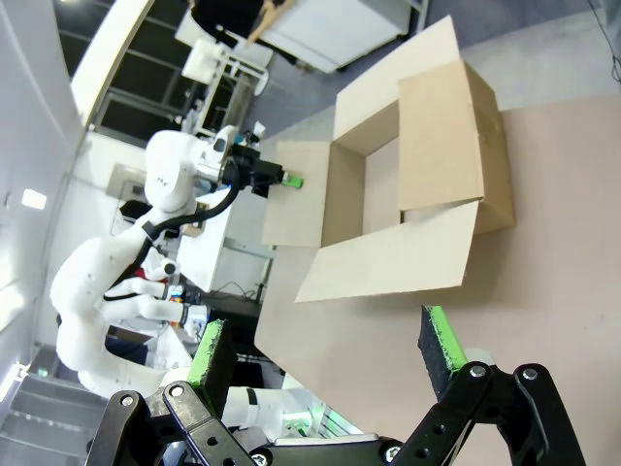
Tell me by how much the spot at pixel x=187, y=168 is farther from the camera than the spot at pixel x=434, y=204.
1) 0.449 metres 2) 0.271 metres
2

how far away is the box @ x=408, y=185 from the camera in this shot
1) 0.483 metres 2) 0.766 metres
1

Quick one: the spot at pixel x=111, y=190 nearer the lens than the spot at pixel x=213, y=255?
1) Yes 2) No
2

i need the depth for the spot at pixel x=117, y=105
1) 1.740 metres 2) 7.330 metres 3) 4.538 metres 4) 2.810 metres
3

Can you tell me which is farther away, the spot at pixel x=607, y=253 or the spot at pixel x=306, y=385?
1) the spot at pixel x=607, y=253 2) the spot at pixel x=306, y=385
2

